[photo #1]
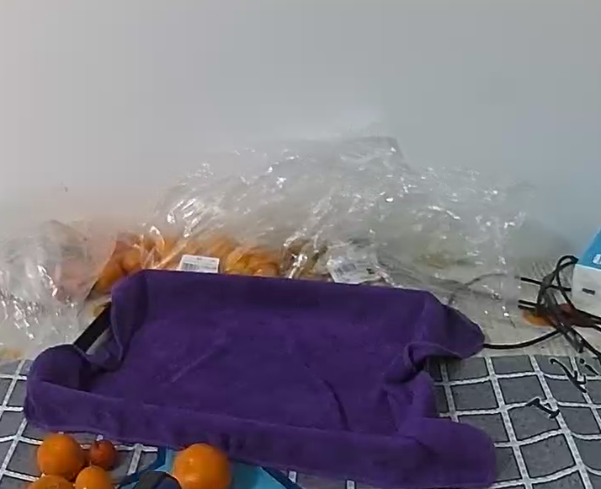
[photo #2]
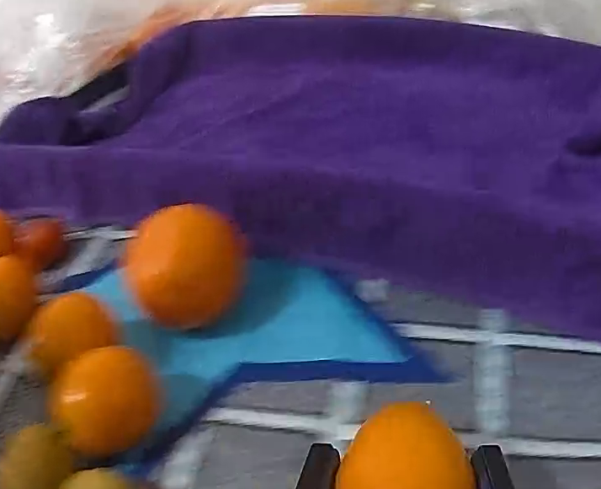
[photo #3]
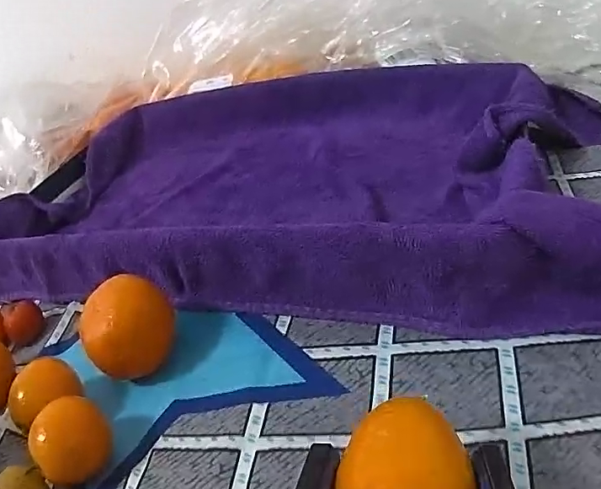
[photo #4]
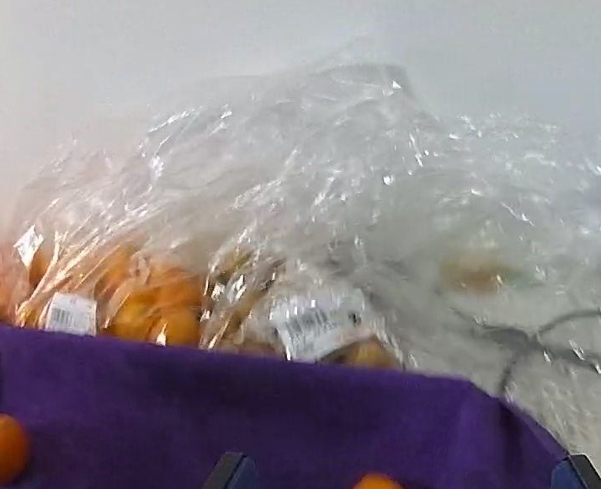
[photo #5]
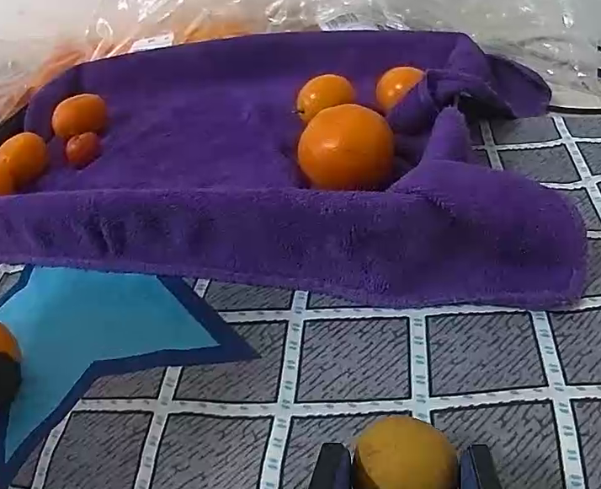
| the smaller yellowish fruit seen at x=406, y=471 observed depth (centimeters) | 10.3 |
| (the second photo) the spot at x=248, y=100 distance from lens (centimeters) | 31.7 |
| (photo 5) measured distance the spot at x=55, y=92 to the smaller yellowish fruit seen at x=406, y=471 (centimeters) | 40.9 |
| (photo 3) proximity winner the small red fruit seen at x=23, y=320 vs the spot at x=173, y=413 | spot at x=173, y=413 |
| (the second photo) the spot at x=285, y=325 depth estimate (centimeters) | 17.3 |
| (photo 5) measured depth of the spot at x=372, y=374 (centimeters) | 16.0 |
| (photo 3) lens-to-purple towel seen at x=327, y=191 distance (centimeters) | 27.8 |
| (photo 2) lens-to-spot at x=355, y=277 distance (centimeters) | 18.4 |
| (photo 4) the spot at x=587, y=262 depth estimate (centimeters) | 28.5 |
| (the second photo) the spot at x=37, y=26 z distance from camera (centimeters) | 41.2 |
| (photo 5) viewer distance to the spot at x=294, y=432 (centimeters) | 14.8 |
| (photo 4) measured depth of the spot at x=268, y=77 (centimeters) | 34.8 |
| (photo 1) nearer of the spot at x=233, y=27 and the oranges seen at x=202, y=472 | oranges seen at x=202, y=472 |
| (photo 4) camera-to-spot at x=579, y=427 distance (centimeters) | 23.3 |
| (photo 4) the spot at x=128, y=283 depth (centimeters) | 34.2 |
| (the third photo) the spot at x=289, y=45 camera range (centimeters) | 45.1 |
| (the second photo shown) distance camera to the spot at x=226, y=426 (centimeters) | 14.6 |
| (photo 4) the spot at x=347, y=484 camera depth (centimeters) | 22.6 |
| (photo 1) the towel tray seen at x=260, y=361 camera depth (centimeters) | 46.7 |
